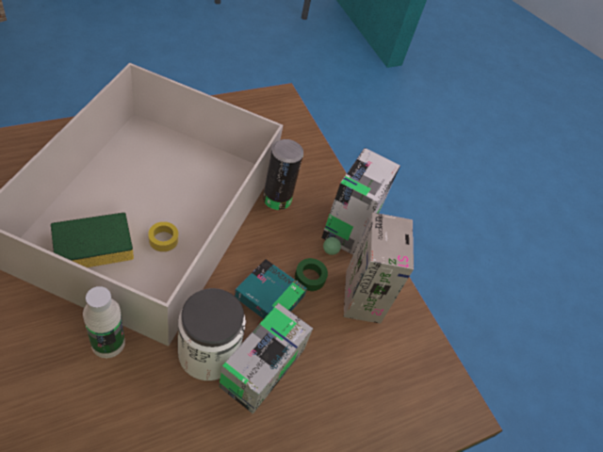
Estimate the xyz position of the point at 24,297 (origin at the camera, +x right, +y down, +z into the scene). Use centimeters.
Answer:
(-41.4, 10.6, 85.7)

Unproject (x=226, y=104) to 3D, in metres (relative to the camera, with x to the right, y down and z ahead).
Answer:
(-0.131, -0.214, 1.008)

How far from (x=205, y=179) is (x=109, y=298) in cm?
37.0

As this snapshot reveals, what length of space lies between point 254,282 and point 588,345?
1.29 m

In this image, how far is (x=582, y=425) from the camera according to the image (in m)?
1.59

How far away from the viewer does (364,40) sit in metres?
2.50

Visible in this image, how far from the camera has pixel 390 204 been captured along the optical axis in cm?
195.2

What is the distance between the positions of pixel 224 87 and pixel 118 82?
118.7 centimetres

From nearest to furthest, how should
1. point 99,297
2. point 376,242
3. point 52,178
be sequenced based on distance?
point 99,297 < point 376,242 < point 52,178

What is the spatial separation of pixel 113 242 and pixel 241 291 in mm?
214

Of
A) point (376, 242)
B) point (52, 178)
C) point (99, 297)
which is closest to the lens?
point (99, 297)

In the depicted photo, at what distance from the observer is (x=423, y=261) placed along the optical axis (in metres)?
1.83

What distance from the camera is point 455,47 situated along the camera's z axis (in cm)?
259.0

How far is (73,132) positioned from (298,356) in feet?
1.68

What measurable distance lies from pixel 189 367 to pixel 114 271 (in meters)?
0.21

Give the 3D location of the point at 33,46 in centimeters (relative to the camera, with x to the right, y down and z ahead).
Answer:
(-98.6, -66.0, 211.6)

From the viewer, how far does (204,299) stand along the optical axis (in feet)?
2.52

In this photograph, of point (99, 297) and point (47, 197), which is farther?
point (47, 197)

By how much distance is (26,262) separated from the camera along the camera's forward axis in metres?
0.82

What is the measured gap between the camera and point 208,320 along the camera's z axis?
0.75 meters

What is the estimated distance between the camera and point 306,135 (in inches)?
46.03

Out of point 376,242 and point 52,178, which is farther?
point 52,178

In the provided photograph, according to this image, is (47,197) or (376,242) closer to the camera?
(376,242)
